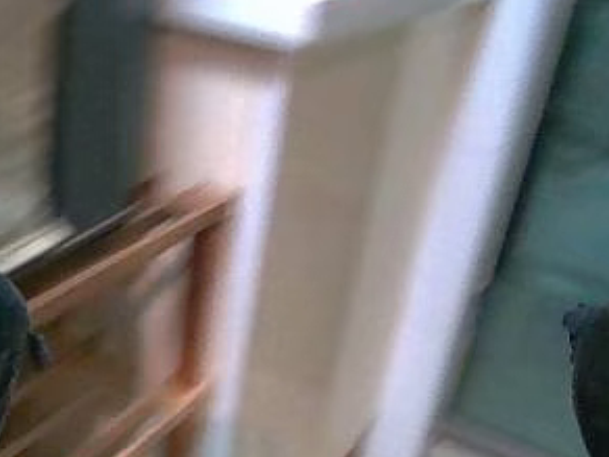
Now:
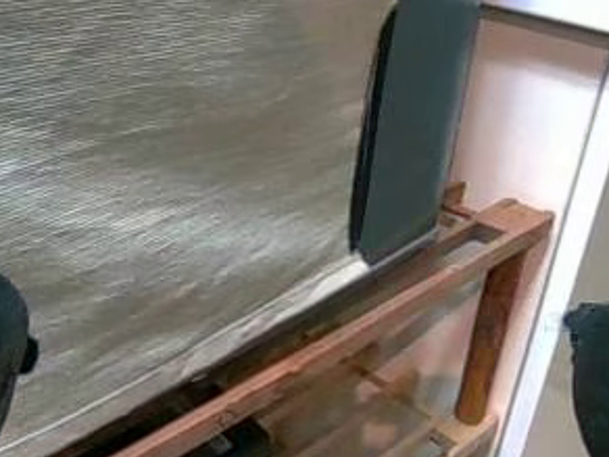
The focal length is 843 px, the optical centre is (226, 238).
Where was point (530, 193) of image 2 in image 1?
[217, 181]
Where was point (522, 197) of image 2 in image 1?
[209, 184]
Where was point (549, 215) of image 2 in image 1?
[228, 198]
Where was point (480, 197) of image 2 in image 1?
[176, 186]
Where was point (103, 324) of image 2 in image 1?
out of view
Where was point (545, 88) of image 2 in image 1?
[221, 95]
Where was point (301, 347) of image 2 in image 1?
hidden
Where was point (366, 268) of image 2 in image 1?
[61, 240]
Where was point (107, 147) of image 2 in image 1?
out of view
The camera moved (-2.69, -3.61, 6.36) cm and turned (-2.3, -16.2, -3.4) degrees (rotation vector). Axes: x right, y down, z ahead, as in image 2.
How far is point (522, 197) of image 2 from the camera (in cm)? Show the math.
In image 1: (209, 184)
Lens distortion: small
Without the rotation = (209, 184) rotated by (2.3, 16.2, 3.4) degrees = (457, 153)
Parallax in x = 457 - 522 = -65 px
Pixels from centre = 457 - 226 = 231 px
Depth = (focal length * move right - pixels from centre * move ahead) / parallax = (843 * (-2.69) - 231 * 6.36) / (-65) = (-2267.67 - 1469.16) / (-65) = -3736.83 / (-65) = 57.5 cm
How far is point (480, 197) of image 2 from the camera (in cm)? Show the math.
In image 1: (176, 186)
Lens distortion: small
Without the rotation = (176, 186) rotated by (2.3, 16.2, 3.4) degrees = (422, 154)
Parallax in x = 422 - 480 = -58 px
Pixels from centre = 422 - 226 = 196 px
Depth = (focal length * move right - pixels from centre * move ahead) / parallax = (843 * (-2.69) - 196 * 6.36) / (-58) = (-2267.67 - 1246.56) / (-58) = -3514.23 / (-58) = 60.6 cm
